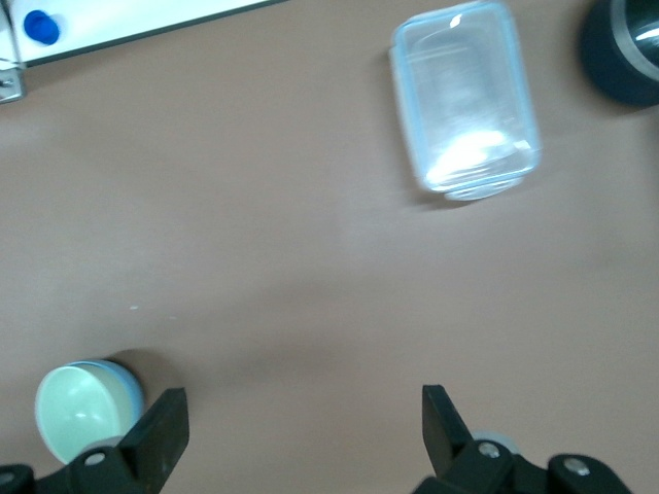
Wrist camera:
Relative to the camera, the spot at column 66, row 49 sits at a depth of 55.1 cm.
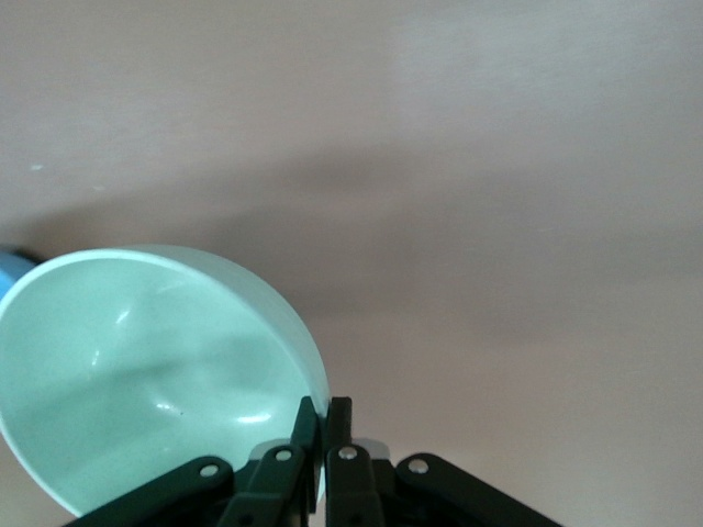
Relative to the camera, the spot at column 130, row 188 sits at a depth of 34.9 cm.
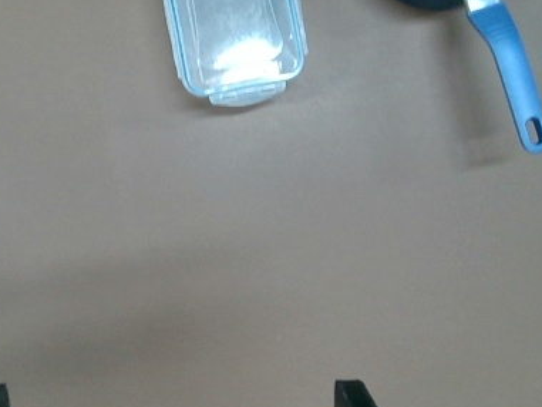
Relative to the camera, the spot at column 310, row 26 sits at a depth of 64.9 cm.
